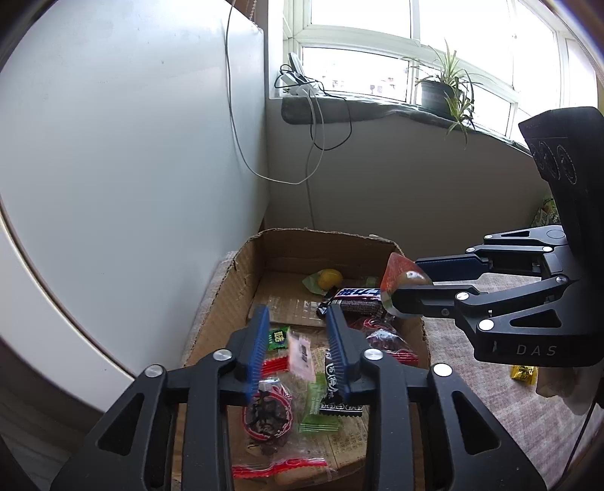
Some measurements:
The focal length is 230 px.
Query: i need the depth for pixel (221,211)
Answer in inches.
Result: The camera is 13.3 in from pixel (221,211).
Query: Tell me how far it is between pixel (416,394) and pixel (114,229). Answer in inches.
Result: Somewhere around 7.6 in.
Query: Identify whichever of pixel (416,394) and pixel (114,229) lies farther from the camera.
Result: Pixel (114,229) is deeper.
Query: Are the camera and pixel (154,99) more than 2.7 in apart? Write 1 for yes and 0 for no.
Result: 1
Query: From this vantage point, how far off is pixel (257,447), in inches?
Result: Close to 3.8 in.
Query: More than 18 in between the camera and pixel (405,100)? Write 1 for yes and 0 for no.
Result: 1
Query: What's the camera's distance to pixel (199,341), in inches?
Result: Somewhere near 6.1 in.
